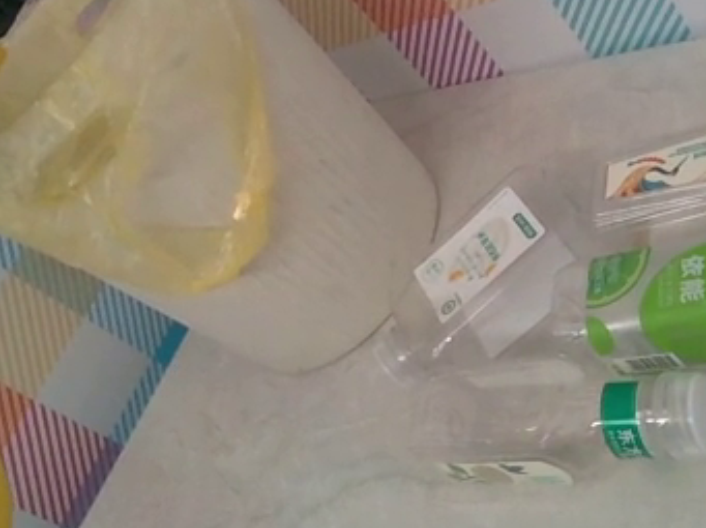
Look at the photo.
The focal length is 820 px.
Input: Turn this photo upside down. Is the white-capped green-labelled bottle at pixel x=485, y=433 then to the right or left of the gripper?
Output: Left
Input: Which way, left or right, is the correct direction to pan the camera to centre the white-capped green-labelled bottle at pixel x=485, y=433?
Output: Right
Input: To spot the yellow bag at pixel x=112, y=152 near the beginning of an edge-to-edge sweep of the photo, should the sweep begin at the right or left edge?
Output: Left
